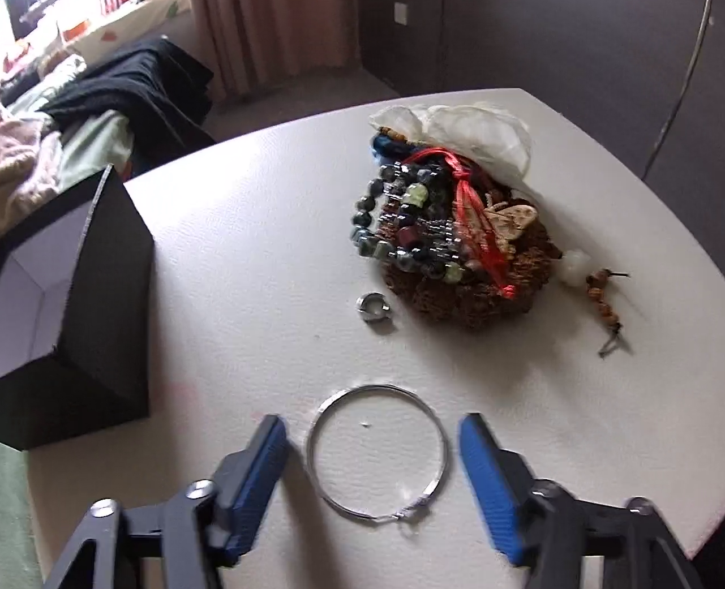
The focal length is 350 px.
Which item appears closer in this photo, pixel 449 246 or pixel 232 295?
pixel 449 246

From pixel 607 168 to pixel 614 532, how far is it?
0.815 ft

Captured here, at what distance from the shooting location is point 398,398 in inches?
4.87

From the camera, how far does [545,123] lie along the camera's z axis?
24.0 centimetres

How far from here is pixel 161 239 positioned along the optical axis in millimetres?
184

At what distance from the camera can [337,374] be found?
131 mm

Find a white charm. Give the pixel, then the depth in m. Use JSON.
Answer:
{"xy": [575, 266], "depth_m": 0.139}

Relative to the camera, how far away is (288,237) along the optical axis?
0.17 meters

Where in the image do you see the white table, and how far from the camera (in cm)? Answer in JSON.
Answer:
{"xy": [265, 253], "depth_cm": 17.0}

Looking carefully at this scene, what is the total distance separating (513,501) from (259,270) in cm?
14.3

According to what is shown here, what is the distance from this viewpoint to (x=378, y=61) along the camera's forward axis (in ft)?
4.14

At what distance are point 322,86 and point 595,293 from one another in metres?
1.52

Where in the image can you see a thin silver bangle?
[428,493]

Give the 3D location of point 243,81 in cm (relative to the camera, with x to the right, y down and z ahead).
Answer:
(-50.6, -92.2, 122.4)

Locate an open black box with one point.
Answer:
(51, 304)

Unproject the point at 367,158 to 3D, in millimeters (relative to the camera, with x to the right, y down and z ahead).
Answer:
(3, -88, 213)

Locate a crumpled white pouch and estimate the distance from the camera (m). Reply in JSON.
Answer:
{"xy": [476, 129], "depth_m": 0.151}

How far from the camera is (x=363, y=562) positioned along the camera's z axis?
89 millimetres

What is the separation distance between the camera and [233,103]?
1297 millimetres

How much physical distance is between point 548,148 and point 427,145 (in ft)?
0.42

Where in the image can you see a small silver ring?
(373,309)

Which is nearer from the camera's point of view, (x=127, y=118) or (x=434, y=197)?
(x=434, y=197)

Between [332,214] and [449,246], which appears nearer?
[449,246]
